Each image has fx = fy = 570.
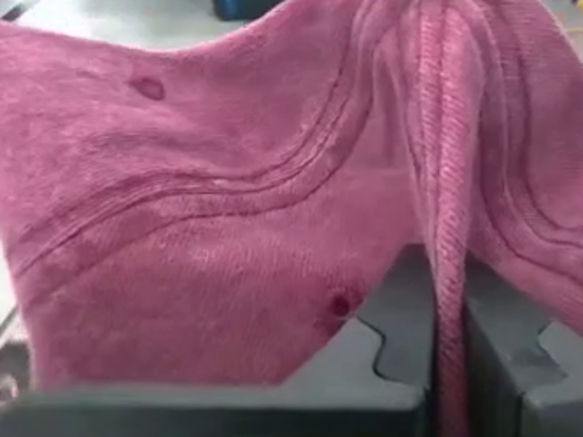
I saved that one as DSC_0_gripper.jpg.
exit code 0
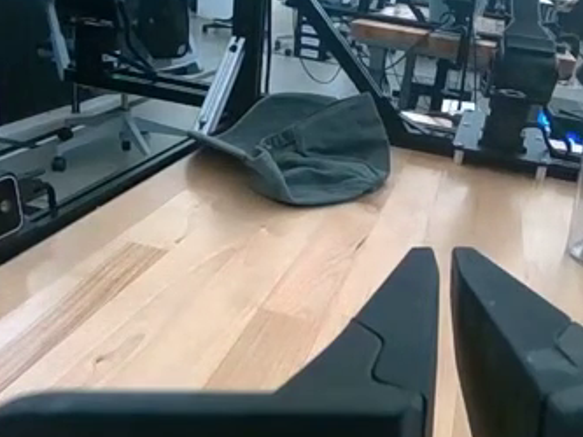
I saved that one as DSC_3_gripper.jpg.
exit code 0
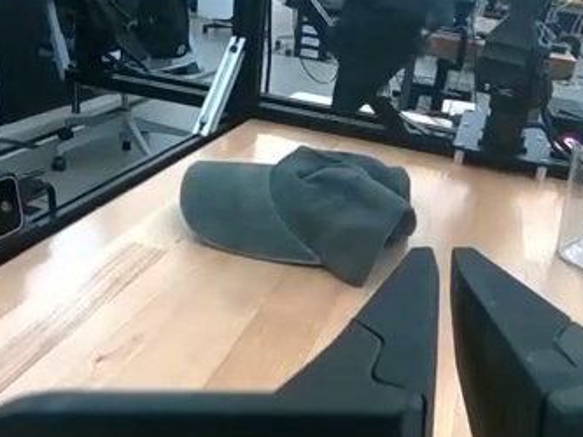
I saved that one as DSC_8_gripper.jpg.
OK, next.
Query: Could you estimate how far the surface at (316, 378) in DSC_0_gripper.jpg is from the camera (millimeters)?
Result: 61 mm
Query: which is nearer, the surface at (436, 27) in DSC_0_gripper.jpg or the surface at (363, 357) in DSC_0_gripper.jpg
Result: the surface at (363, 357) in DSC_0_gripper.jpg
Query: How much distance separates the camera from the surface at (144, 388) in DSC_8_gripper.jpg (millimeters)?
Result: 346 mm
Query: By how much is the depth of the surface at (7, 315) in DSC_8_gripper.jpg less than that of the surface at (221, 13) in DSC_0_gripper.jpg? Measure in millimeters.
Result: 2567 mm
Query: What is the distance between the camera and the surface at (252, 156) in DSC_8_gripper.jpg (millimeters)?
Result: 731 mm
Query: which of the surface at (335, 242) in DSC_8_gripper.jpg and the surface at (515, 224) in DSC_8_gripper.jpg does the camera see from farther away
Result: the surface at (515, 224) in DSC_8_gripper.jpg
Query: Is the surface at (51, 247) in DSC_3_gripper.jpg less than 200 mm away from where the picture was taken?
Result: no
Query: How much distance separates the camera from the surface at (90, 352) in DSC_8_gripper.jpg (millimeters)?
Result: 375 mm
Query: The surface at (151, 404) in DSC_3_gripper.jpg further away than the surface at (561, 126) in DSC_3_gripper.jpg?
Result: no
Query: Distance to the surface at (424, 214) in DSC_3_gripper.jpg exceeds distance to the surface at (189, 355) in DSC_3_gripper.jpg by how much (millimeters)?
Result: 227 mm
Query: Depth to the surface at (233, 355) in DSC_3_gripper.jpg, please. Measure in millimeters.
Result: 378 mm
